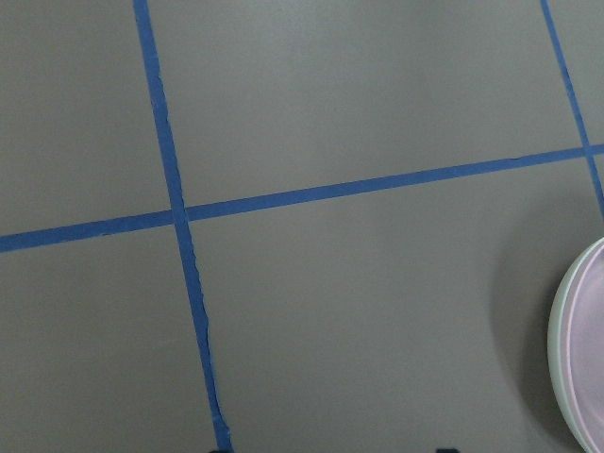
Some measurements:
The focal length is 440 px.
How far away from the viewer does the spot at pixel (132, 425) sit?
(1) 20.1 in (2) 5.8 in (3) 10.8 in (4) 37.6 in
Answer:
(3)
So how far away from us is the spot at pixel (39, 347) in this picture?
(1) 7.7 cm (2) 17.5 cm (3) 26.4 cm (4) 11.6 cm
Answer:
(3)
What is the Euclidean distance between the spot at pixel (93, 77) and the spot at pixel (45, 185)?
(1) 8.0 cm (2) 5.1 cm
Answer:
(1)
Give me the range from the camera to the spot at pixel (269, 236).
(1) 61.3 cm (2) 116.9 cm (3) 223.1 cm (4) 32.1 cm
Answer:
(4)
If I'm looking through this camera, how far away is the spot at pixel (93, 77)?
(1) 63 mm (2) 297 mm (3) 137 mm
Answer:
(2)
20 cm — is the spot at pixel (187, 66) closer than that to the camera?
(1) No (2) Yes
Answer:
(1)
